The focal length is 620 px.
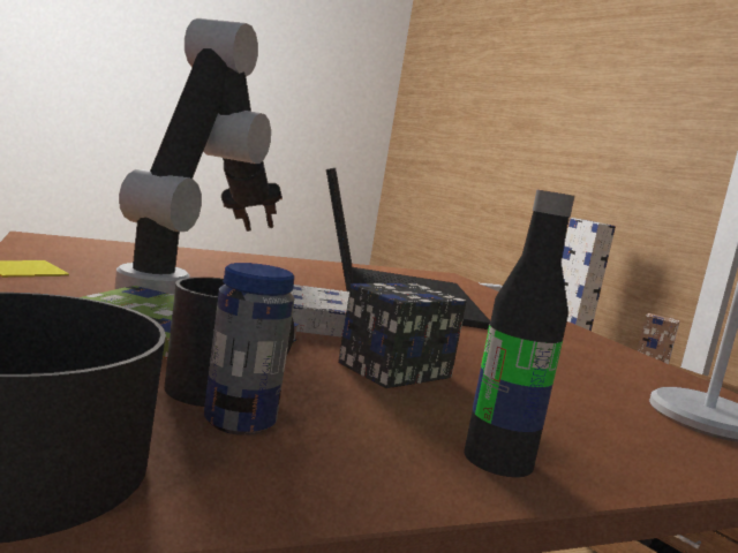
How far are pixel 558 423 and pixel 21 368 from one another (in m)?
0.498

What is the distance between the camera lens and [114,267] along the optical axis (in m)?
1.009

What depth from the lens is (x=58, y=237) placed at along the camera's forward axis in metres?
1.179

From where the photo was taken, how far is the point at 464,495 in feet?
1.510

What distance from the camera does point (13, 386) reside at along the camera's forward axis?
31.2cm

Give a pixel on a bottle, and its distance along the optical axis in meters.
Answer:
[522,348], 0.485 meters

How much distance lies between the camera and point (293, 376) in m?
0.651

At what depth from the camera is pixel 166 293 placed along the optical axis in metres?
0.818

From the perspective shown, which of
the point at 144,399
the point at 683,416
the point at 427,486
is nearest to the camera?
the point at 144,399

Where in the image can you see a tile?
[29,269]

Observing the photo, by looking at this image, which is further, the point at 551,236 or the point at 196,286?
the point at 196,286

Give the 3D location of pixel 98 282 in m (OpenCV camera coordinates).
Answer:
(-0.393, 0.009, 0.898)

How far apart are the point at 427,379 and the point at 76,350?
37.3cm

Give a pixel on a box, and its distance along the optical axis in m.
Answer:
[400, 333], 0.652 m

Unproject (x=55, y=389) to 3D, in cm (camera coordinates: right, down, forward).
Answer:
(-16.4, 5.9, 32.4)

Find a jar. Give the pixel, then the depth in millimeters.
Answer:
(249,348), 479 millimeters

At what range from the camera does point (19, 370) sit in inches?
18.27

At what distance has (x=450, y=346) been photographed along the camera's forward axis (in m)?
0.714

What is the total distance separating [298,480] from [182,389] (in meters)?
0.155

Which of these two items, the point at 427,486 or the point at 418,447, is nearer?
the point at 427,486

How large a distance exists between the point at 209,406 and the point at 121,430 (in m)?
0.136
